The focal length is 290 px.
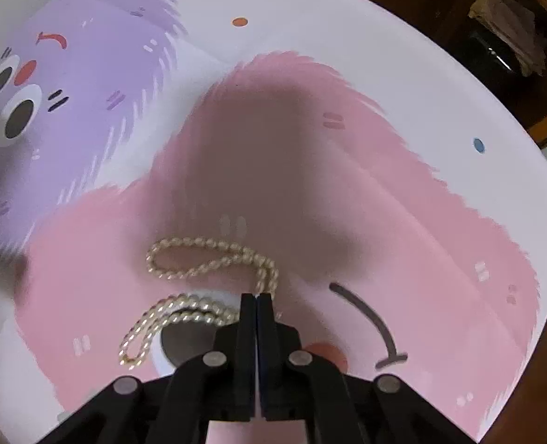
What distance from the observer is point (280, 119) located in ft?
0.56

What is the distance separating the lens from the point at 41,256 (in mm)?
147

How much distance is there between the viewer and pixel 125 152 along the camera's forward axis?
0.16 metres

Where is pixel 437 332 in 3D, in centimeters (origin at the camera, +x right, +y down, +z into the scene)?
(10.6, 6.9, 15.1)

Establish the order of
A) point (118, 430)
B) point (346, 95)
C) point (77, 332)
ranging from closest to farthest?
point (118, 430)
point (77, 332)
point (346, 95)

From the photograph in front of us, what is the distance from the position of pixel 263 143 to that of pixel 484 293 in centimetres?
18.4

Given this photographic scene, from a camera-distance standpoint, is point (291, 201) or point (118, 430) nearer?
point (118, 430)

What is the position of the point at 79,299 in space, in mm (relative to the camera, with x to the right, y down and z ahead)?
(-120, 49, 144)

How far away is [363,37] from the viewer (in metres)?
0.19

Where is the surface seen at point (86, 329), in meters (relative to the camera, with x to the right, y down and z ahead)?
(-0.116, 0.067, 0.141)

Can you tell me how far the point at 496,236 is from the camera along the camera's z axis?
16.5cm

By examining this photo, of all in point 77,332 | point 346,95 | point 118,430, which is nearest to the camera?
point 118,430

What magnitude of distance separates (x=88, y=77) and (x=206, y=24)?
0.350 feet

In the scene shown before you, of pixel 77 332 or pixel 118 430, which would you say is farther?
pixel 77 332

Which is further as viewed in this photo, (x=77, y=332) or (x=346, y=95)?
(x=346, y=95)

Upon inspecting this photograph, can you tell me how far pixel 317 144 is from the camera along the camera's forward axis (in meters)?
0.17

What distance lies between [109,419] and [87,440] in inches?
0.42

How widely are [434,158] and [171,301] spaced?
0.629 feet

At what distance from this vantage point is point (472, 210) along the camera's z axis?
0.549 ft

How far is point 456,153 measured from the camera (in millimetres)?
175

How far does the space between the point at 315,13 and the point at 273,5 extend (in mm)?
37

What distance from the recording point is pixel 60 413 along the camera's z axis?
0.412ft

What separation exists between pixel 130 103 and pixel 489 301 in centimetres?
29.1
